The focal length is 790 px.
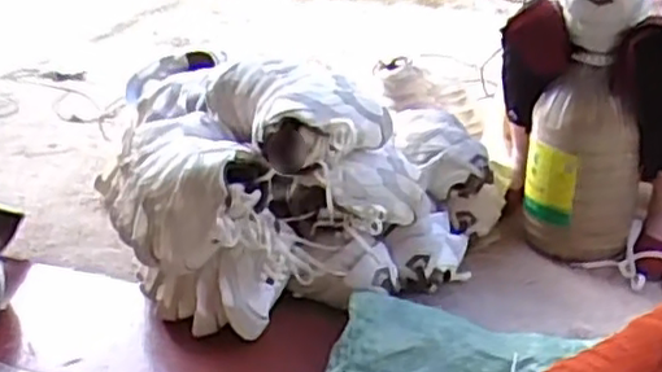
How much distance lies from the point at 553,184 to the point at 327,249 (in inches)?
17.78

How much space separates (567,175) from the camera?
1433 mm

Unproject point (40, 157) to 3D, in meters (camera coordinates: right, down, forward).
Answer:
(-0.722, -0.073, 2.011)

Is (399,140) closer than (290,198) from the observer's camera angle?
No

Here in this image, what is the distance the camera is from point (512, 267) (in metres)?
1.461

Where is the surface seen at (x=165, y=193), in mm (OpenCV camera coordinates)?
(-244, 11, 1185)

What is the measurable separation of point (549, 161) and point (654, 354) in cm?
108.5

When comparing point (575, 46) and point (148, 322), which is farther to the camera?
point (575, 46)

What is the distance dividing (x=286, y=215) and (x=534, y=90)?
594mm

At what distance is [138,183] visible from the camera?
1254 mm

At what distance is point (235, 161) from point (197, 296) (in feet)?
0.692

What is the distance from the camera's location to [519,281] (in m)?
1.430

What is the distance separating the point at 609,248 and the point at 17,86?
1748 millimetres

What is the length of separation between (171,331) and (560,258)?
73.4 cm

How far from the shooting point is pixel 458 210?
1462mm

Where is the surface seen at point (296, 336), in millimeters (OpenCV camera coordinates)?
(-53, 235, 1253)

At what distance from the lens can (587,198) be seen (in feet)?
4.720

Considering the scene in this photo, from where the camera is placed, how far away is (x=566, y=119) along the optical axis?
140.7 cm

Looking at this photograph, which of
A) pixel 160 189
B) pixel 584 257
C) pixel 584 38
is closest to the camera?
pixel 160 189

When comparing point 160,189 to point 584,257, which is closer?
point 160,189

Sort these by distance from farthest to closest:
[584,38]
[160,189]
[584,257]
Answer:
1. [584,257]
2. [584,38]
3. [160,189]

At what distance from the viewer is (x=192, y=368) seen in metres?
1.207

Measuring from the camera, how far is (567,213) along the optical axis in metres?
1.437
